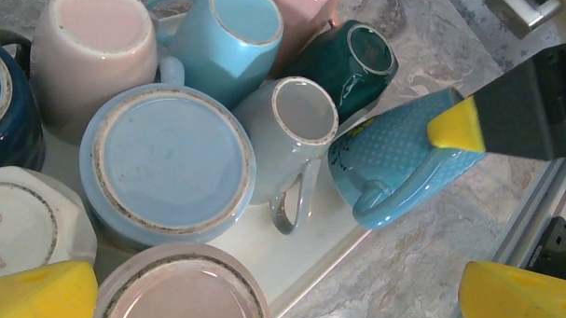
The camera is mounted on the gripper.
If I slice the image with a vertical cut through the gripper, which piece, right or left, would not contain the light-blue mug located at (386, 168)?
left
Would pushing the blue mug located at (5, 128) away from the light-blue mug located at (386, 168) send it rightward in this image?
no
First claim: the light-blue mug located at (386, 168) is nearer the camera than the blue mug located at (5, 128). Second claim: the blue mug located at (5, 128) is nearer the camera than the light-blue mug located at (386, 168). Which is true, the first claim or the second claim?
the second claim
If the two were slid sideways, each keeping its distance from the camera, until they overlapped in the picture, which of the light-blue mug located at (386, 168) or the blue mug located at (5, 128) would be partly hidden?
the light-blue mug
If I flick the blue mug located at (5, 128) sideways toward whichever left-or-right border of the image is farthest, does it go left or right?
right
